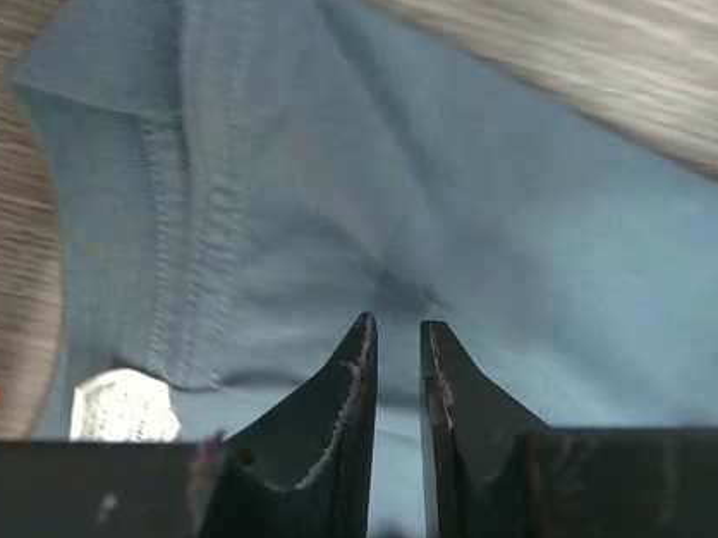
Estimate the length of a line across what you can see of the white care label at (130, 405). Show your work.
Physical size ≈ 2.3 cm
Edge pixels: (74, 405), (170, 405)
Size in the image = 170 - 74 = 96 px
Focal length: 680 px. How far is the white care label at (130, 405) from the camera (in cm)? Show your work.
Distance from the camera = focal length · physical size / size in the image = 680 · 2.3 / 96 = 16.3 cm
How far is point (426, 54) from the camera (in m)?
0.14
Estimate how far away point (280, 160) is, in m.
0.15
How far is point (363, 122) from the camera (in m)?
0.15
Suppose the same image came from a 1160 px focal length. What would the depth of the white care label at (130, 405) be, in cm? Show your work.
Distance from the camera = focal length · physical size / size in the image = 1160 · 2.3 / 96 = 27.8 cm
